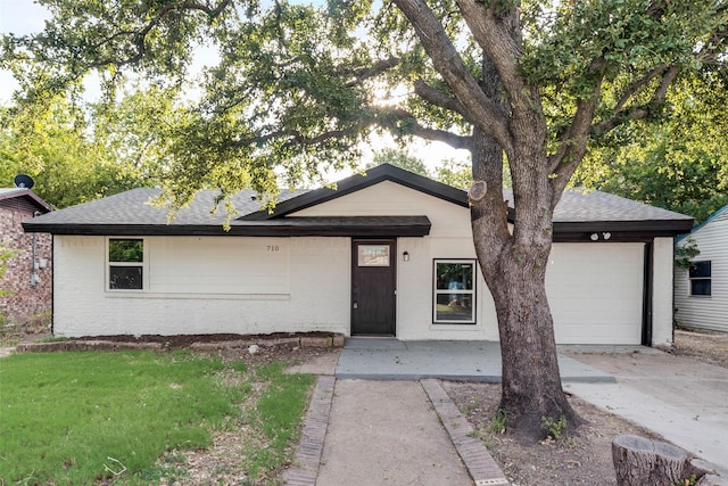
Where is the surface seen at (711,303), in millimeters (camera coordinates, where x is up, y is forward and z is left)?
(-1878, 12047, -10823)

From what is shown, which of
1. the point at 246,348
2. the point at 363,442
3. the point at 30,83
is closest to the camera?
the point at 363,442

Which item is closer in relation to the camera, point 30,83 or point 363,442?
point 363,442

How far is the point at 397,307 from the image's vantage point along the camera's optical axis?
8.91 m

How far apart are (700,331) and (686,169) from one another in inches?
290

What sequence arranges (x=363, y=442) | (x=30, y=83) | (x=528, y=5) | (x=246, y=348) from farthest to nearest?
(x=246, y=348)
(x=528, y=5)
(x=30, y=83)
(x=363, y=442)

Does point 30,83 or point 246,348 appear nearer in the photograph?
point 30,83

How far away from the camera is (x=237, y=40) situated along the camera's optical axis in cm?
662

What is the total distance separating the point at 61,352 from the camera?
24.7 feet

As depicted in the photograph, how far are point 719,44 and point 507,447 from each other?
4948 mm

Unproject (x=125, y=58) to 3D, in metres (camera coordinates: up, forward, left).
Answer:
(2.78, 5.84, 3.60)

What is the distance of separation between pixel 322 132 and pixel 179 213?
15.8 ft

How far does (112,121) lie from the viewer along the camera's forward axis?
6359 millimetres

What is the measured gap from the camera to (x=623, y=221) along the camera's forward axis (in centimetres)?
818

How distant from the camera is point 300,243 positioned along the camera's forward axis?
9.00 meters

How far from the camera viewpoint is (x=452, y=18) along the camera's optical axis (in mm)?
7098

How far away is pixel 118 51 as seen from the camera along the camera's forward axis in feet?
19.1

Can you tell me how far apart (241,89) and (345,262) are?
172 inches

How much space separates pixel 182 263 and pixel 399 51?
6586 mm

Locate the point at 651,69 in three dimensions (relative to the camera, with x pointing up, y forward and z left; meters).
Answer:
(1.91, 4.28, -3.18)

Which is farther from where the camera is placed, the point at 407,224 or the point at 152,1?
the point at 407,224

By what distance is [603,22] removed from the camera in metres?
3.68

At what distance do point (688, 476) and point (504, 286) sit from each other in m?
2.04
